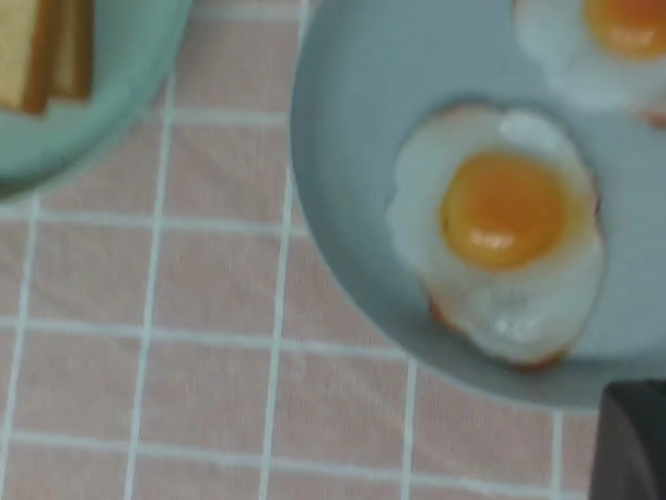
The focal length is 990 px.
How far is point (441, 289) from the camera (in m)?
0.33
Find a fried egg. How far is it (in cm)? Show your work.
Pixel: (491, 212)
Edge pixels: (435, 115), (572, 344)
Size in the image = √((572 − 435)² + (344 − 115)²) = 267 px
Actual size ≈ 8.8 cm
Depth = focal length × actual size / size in the image = 990 × 8.8 / 267 = 32.6 cm
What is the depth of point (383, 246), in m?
0.34
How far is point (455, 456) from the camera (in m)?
0.33
